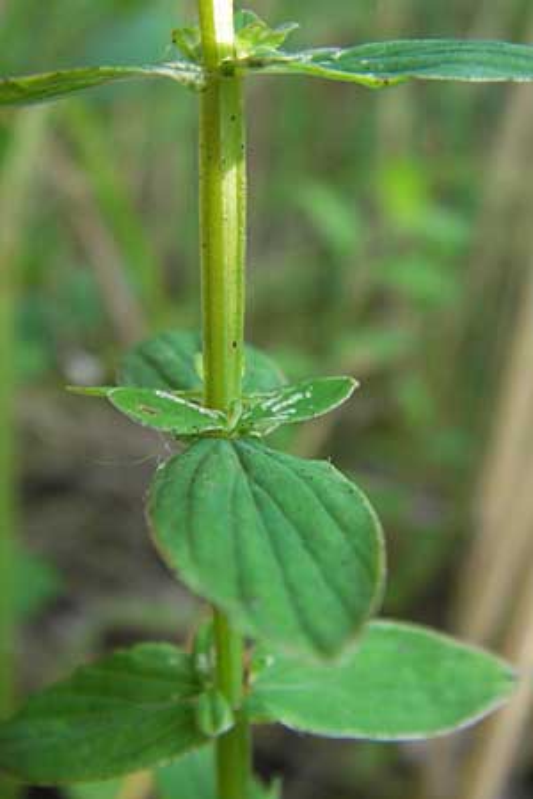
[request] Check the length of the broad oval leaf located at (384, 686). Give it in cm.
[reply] 3 centimeters
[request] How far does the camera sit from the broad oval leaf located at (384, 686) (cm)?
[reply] 18 centimeters
